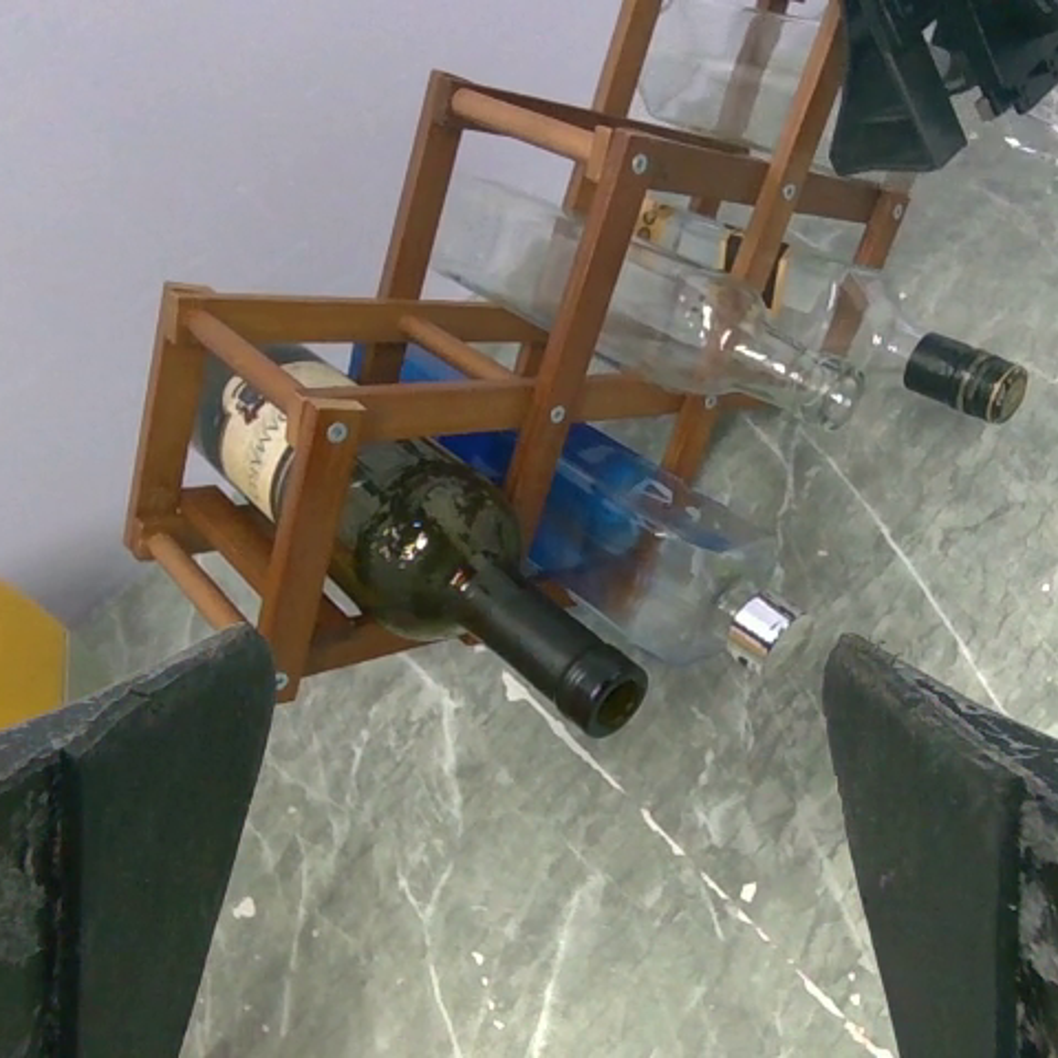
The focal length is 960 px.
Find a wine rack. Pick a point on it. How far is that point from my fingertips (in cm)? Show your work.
Where the fingertips would meet: pixel (544, 647), depth ≈ 14.9 cm
Wine rack: pixel (635, 159), depth ≈ 36.3 cm
Forward = object depth − fingertip depth = 36.3 − 14.9 = 21.4 cm
Right of the fingertips ≈ 2.6 cm
Down from the fingertips ≈ -16.1 cm
Distance = √(forward² + right² + down²) = √(21.4² + 2.6² + (-16.1)²) = 26.9 cm
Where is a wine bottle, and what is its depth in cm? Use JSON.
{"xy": [660, 560], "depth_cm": 41.4}
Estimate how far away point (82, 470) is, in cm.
60.6
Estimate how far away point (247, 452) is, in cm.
41.0
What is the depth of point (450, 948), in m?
0.446
